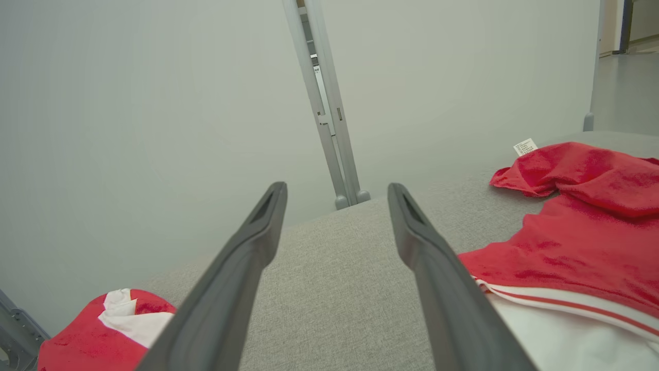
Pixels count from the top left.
**Question:** What's the camera depth reading for the surface at 282,125? Measure in mm.
**Answer:** 679

**Question:** How far is the surface at 116,143 from where the picture was taken? Measure in mm.
**Answer:** 604

**Question:** If you measured straight from the surface at 213,167 to the surface at 472,13 with a ruler, what would you get? Measure in mm.
**Answer:** 820

**Question:** What distance is the surface at 249,154 from the camera at? Measure in mm.
**Answer:** 685

**Question:** Can you tell how far the surface at 213,167 is from the camera? Measure in mm.
**Answer:** 675

**Question:** How far apart are the surface at 249,154 and the surface at 164,226 in real space, point to point? Measure in mm.
**Answer:** 316

**Question:** Find the depth of the surface at 90,212. Measure in mm.
**Answer:** 639

**Question:** I'd like the distance from the camera to the surface at 472,13. Measure in mm.
**Answer:** 674

